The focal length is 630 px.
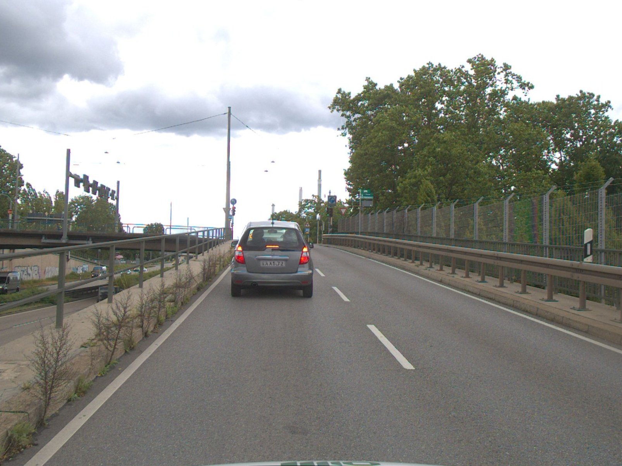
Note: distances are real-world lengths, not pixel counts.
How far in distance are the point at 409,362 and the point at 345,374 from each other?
1.07 metres

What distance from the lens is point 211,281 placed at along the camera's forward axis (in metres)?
16.5

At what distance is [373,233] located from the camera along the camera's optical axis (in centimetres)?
3704

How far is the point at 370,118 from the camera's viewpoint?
4841 centimetres

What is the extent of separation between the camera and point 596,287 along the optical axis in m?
12.4

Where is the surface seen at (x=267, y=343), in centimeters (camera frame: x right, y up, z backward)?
(-58, -140, -832)

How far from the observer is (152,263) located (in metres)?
13.8

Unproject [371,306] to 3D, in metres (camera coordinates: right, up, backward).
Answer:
(1.18, -1.39, -12.38)

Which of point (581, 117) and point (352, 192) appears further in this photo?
point (581, 117)

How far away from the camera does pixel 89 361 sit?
648cm

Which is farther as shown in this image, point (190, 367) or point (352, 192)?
point (352, 192)

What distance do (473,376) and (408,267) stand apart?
627 inches

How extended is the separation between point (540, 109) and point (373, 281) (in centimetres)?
5298

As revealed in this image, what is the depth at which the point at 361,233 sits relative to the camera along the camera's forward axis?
41188 mm

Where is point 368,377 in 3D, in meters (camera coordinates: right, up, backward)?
(0.60, -1.43, -6.54)

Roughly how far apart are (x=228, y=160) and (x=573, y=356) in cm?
5189

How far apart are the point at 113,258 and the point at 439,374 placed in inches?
241

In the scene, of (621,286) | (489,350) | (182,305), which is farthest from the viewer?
(182,305)

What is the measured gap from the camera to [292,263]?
512 inches

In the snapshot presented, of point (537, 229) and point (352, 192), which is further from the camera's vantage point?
point (352, 192)

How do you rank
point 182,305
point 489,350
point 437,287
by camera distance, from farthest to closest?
point 437,287, point 182,305, point 489,350

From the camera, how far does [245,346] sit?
26.4 feet

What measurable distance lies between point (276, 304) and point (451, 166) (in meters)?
29.9
